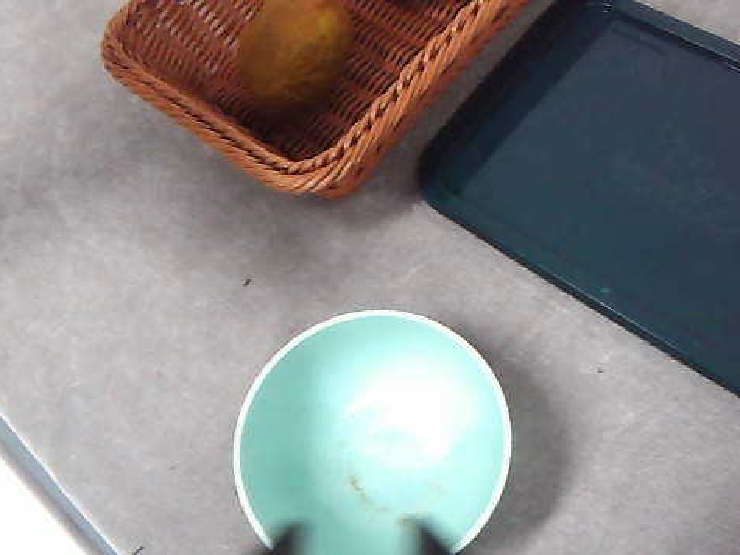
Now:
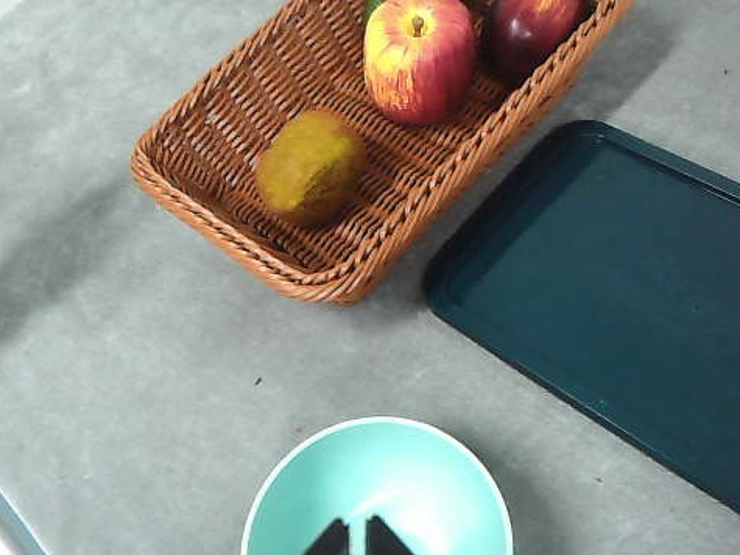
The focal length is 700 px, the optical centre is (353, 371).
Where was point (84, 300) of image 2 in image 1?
[63, 203]
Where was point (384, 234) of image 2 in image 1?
[374, 115]
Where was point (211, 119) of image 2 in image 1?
[185, 0]
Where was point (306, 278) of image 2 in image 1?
[292, 166]
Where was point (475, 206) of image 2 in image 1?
[473, 88]
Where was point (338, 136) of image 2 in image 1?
[323, 9]
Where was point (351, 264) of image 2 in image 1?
[339, 149]
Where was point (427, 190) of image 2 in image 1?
[420, 66]
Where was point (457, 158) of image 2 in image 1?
[452, 29]
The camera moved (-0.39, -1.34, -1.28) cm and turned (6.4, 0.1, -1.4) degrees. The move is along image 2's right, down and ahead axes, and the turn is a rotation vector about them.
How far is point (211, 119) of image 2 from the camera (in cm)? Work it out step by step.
In image 1: (185, 0)
Lens distortion: small
Without the rotation = (185, 0) rotated by (-6.4, -0.1, 1.4) degrees = (200, 91)
Parallax in y = 91 - 119 = -28 px
Pixels from centre = 91 - 371 = -280 px
Depth = (focal length * move down - pixels from centre * move ahead) / parallax = (700 * (-1.34) - (-280) * (-1.28)) / (-28) = (-938 - 358.4) / (-28) = -1296.4 / (-28) = 46.3 cm
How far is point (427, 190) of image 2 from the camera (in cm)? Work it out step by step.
In image 1: (420, 66)
Lens distortion: small
Without the rotation = (420, 66) rotated by (-6.4, -0.1, 1.4) degrees = (422, 157)
Parallax in y = 157 - 190 = -33 px
Pixels from centre = 157 - 371 = -214 px
Depth = (focal length * move down - pixels from centre * move ahead) / parallax = (700 * (-1.34) - (-214) * (-1.28)) / (-33) = (-938 - 273.92) / (-33) = -1211.92 / (-33) = 36.7 cm
